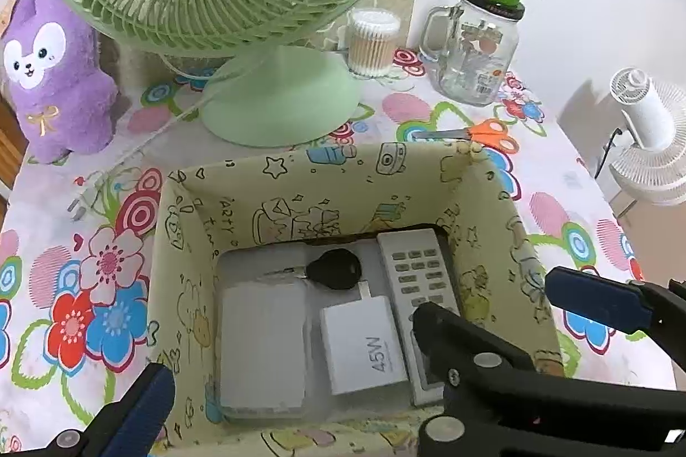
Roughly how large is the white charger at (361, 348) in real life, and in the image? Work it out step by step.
Real size ≈ 5.4 cm
Edges: (352, 301), (370, 388)
Size in pixels = √((370 - 352)² + (388 - 301)²) = 89 px
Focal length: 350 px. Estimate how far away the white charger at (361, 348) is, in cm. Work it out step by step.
Depth = focal length × real size / size in pixels = 350 × 5.4 / 89 = 21.2 cm
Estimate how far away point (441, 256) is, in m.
0.23
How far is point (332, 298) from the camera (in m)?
0.24
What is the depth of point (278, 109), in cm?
31.1
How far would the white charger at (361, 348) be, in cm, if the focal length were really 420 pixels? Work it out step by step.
Depth = focal length × real size / size in pixels = 420 × 5.4 / 89 = 25.5 cm
